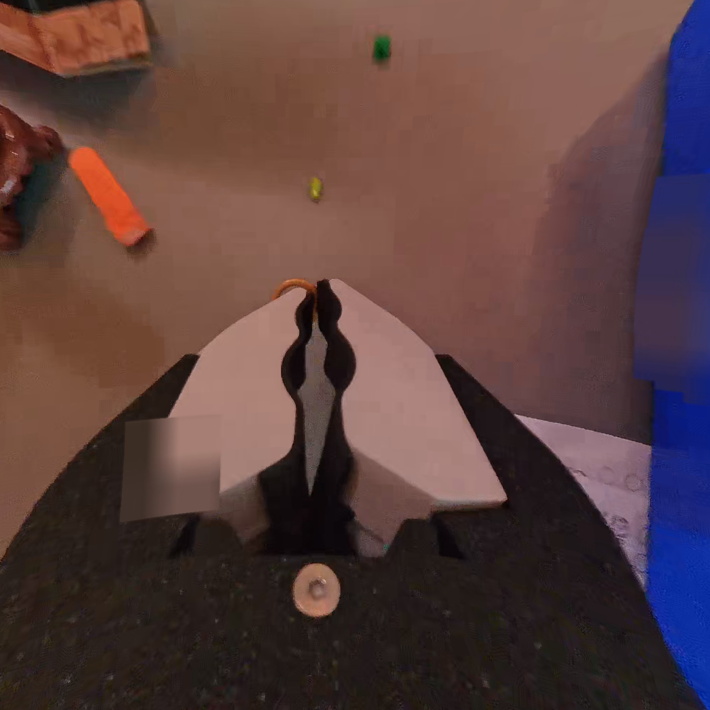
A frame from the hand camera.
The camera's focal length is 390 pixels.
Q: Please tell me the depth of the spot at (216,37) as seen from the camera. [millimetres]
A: It's about 203 mm away.
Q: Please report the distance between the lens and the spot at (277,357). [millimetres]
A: Looks like 92 mm.
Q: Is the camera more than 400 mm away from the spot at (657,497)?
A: no
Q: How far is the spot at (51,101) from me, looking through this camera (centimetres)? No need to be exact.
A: 21 cm or so.
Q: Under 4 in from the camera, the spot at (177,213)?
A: no
